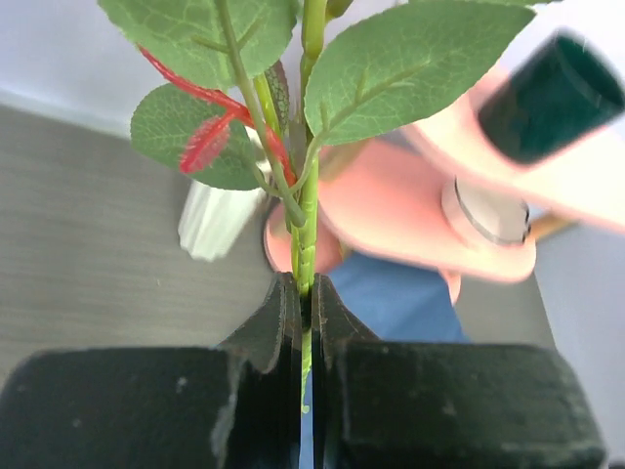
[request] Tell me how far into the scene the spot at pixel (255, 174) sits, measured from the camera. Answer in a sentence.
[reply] The spot at pixel (255, 174) has a depth from the camera of 10.4 cm.
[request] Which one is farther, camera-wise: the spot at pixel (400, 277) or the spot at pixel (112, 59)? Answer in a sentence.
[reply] For the spot at pixel (400, 277) versus the spot at pixel (112, 59), the deeper object is the spot at pixel (400, 277).
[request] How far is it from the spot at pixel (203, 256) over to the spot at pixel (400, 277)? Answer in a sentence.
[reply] Measured point to point, the spot at pixel (203, 256) and the spot at pixel (400, 277) are 31.6 cm apart.
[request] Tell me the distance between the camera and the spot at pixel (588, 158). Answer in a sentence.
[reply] The spot at pixel (588, 158) has a depth from the camera of 44.4 cm.
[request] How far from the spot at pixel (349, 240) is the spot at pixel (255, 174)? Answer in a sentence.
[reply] The vector from the spot at pixel (255, 174) to the spot at pixel (349, 240) has a length of 36.4 cm.
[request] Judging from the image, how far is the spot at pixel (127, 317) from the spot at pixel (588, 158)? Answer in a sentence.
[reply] The spot at pixel (127, 317) and the spot at pixel (588, 158) are 59.8 cm apart.
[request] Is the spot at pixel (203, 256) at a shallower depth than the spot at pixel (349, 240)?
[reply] No.
